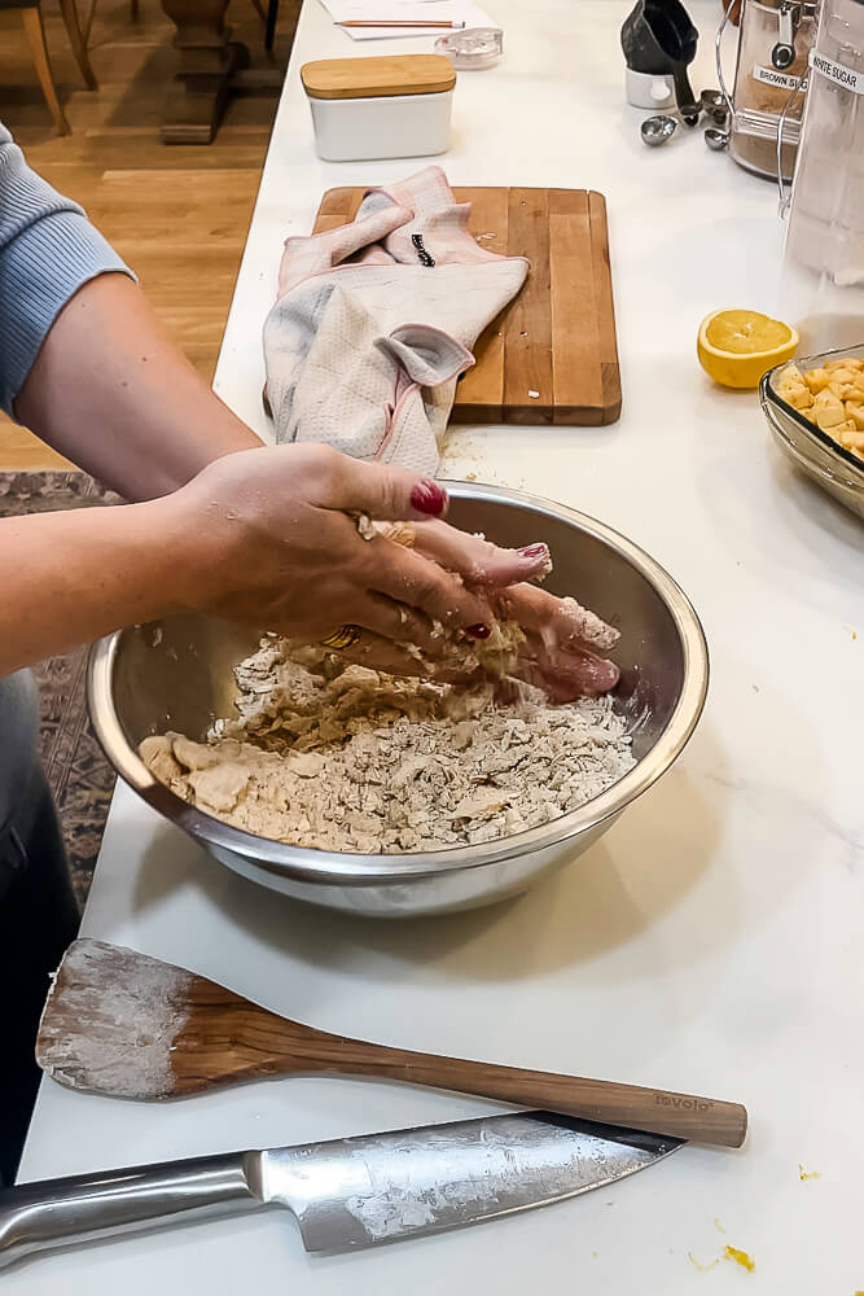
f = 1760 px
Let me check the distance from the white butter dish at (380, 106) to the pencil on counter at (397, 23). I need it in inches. 12.2 inches
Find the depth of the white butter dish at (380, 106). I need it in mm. 1853 millimetres
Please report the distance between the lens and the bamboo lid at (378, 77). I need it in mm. 1837 millimetres
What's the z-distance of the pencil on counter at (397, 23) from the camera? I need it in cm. 210.7 centimetres
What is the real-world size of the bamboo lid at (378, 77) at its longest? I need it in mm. 160 millimetres
